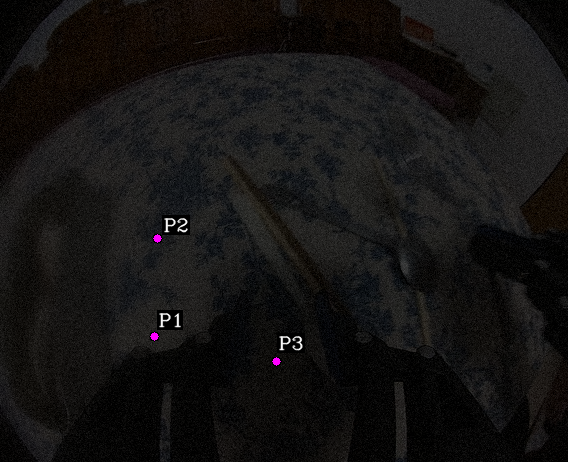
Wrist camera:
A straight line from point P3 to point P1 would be 8.2 cm long.
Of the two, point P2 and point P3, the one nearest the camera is point P3.
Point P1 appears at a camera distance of 11.6 cm.
